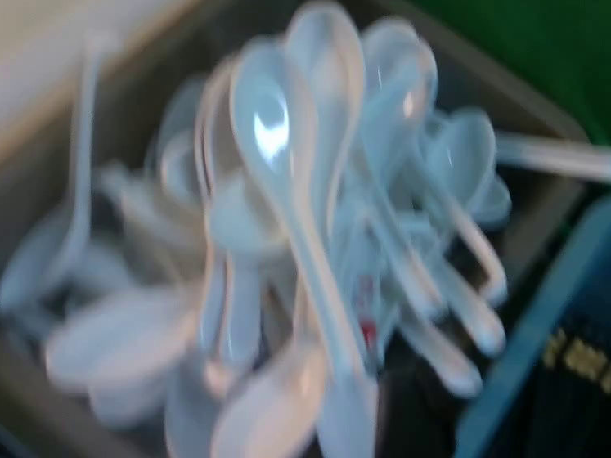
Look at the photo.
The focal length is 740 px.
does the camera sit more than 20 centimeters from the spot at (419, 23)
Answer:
yes
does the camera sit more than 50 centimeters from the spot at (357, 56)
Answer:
no
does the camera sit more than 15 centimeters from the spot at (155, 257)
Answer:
yes
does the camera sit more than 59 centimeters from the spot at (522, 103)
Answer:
no
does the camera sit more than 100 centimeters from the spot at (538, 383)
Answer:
no
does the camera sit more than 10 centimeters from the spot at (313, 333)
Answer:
yes
